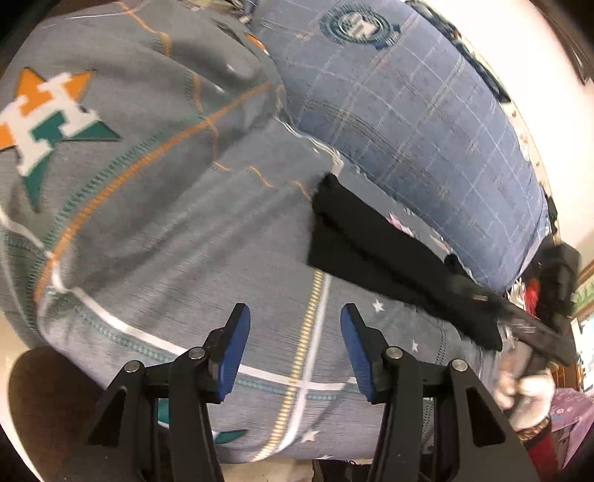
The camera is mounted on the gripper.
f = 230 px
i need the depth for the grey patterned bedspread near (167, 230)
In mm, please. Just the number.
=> 165
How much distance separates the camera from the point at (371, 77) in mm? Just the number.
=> 359
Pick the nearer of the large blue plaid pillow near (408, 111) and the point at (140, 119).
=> point at (140, 119)
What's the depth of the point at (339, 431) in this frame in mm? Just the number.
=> 156
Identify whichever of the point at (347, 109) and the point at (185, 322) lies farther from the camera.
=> point at (347, 109)
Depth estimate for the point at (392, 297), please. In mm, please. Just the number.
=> 259
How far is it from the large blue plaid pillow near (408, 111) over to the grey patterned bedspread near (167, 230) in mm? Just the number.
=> 509
